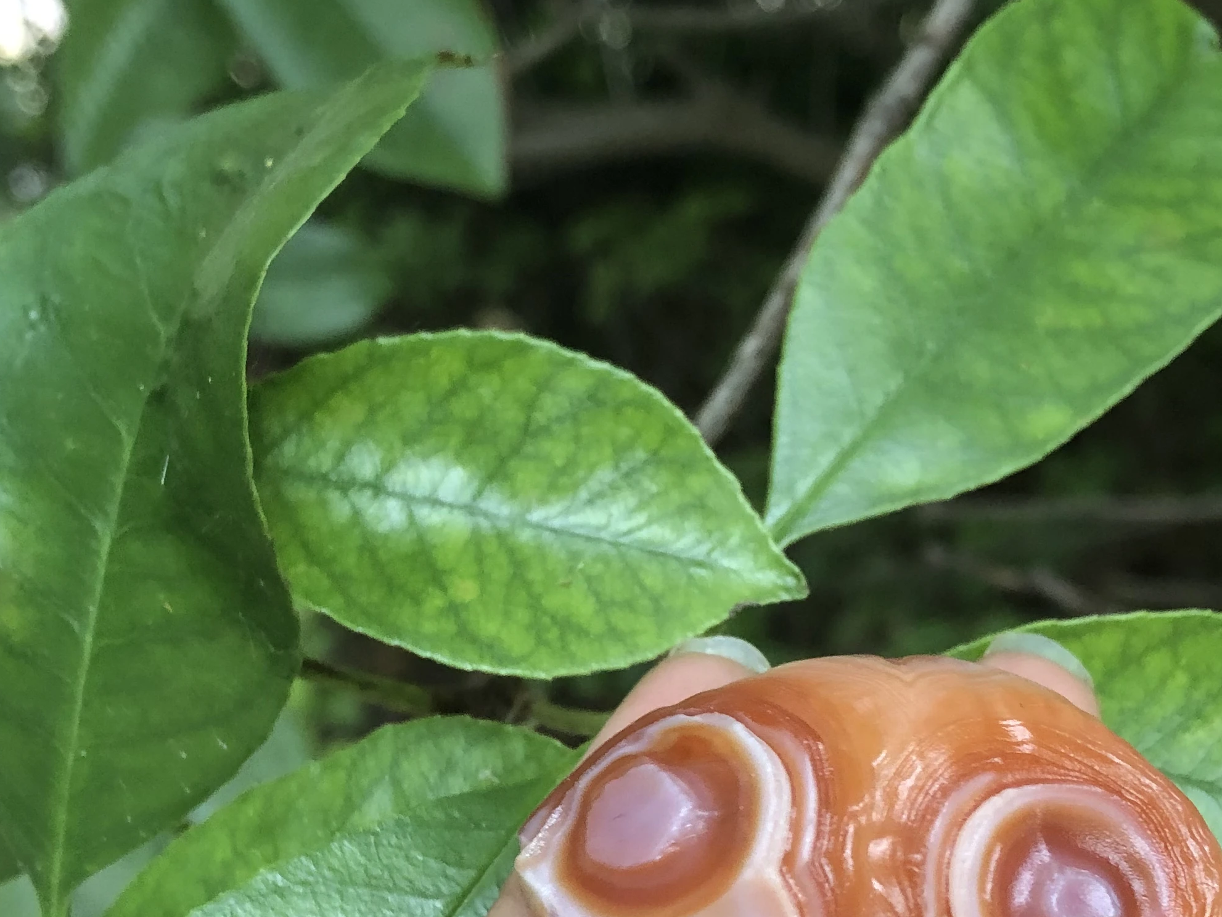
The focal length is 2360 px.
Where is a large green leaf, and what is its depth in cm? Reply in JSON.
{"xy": [110, 482], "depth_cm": 16.9}
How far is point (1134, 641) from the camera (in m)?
0.18
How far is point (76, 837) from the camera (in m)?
0.18
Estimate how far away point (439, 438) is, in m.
0.17
